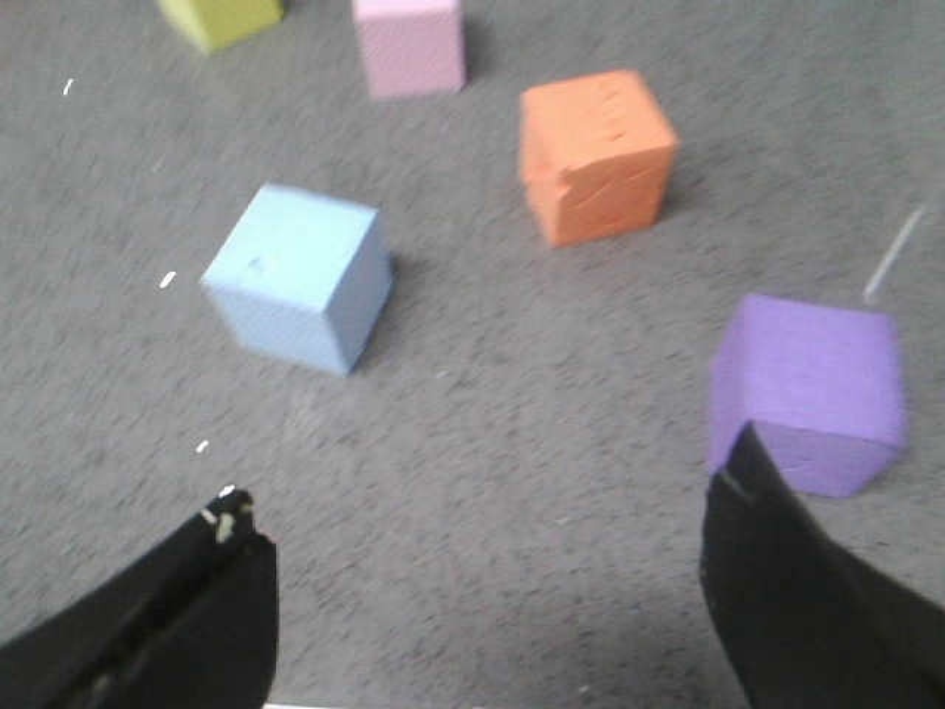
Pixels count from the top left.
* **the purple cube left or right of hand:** right
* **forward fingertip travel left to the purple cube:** 6.5 inches
